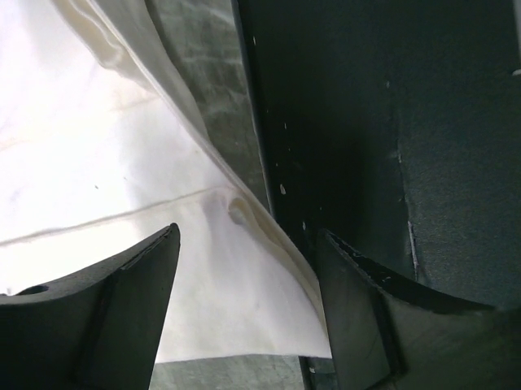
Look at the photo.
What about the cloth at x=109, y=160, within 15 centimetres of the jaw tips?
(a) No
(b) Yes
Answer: (b)
